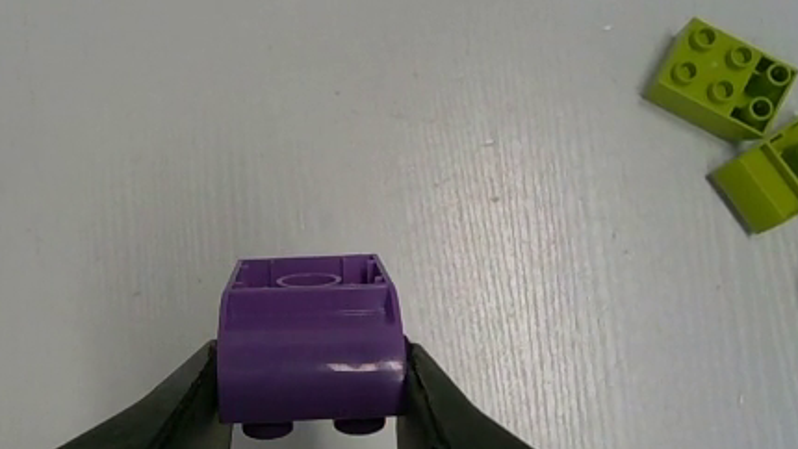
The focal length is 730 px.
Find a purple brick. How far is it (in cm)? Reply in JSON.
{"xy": [312, 336], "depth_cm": 12.3}
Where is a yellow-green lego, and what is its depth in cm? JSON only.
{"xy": [715, 80], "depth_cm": 28.7}
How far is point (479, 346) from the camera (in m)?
0.305
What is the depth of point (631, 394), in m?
0.299
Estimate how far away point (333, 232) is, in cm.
31.2
